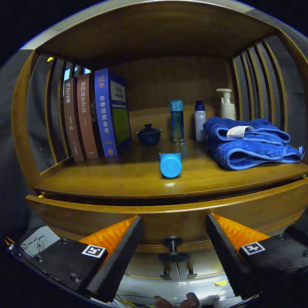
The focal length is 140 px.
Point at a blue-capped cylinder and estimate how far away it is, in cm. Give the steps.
Location: (170, 164)
Edges: (160, 166), (181, 165)
Size in pixels = √((181 − 160)² + (166 − 165)²) = 21 px
Physical size ≈ 3.3 cm
Depth = focal length × physical size / size in pixels = 140 × 3.3 / 21 = 22.0 cm
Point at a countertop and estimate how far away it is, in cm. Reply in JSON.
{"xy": [136, 177], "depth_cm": 22.6}
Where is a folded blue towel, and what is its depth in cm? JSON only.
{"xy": [251, 143], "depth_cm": 22.1}
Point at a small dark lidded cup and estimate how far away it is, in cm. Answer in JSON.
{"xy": [149, 134], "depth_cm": 40.0}
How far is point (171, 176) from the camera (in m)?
0.212
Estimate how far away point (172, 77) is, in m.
0.446
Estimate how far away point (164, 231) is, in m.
0.134
